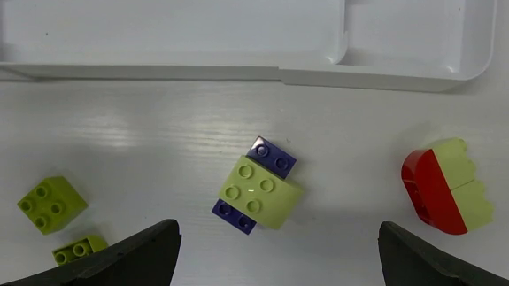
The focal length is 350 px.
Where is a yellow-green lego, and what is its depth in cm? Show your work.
Position in the image: (266, 197)
Edges: (230, 174), (290, 212)
Apparent size = √((290 − 230)² + (212 − 174)²) = 71 px
Actual size ≈ 4.6 cm
Depth = focal length × actual size ÷ apparent size = 350 × 4.6 ÷ 71 = 22.7 cm
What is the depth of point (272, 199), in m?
0.22
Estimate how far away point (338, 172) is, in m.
0.27
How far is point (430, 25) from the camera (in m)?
0.26
